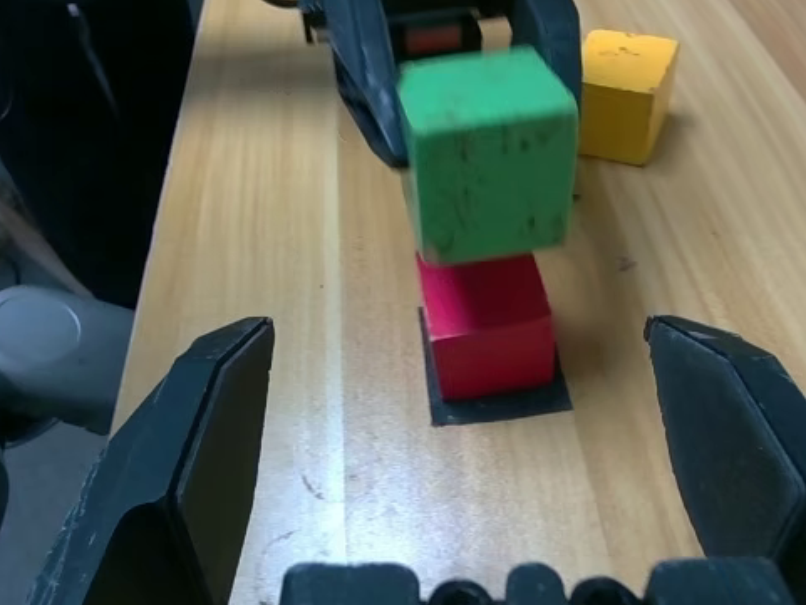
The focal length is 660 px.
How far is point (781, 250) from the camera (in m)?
0.25
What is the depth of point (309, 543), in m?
0.21
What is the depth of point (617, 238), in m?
0.27
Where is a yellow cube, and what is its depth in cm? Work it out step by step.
Position in the image: (629, 71)
Endpoints: (613, 161), (632, 33)
Apparent size = sqrt((632 - 613)^2 + (161 - 33)^2) = 129 px
Physical size: about 5.4 cm
Depth = focal length * physical size / apparent size = 660 * 5.4 / 129 = 27.6 cm
